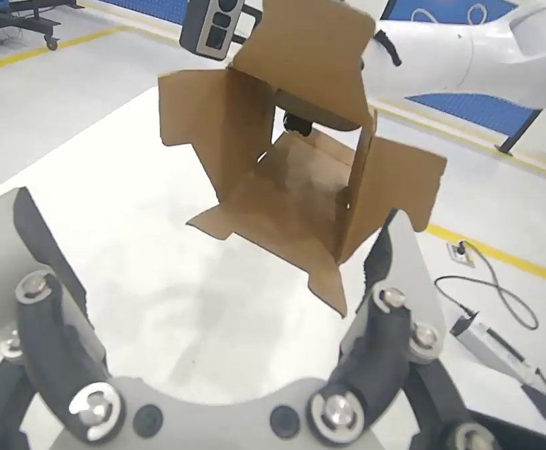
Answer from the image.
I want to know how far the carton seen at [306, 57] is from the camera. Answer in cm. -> 11.6 centimeters.
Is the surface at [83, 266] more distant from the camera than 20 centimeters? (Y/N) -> Y.
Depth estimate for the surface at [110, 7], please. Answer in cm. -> 280.8 centimeters.
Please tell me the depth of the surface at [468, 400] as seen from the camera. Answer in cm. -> 68.7 centimeters.
